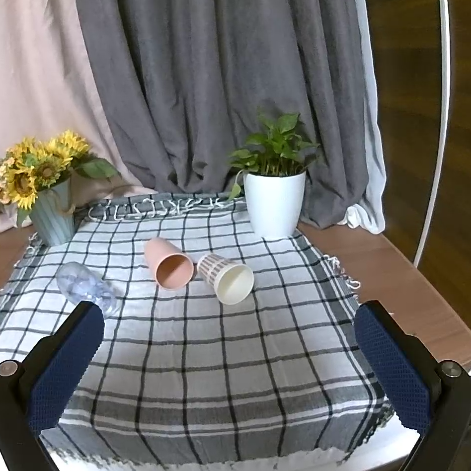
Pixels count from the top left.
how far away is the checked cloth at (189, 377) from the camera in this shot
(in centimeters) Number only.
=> 37.6
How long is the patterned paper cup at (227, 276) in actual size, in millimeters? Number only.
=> 99
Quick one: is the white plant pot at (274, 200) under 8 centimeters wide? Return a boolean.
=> false
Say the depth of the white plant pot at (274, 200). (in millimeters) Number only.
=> 654
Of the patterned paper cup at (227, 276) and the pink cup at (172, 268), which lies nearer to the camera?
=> patterned paper cup
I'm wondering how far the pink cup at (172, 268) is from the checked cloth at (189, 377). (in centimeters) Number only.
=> 23.9
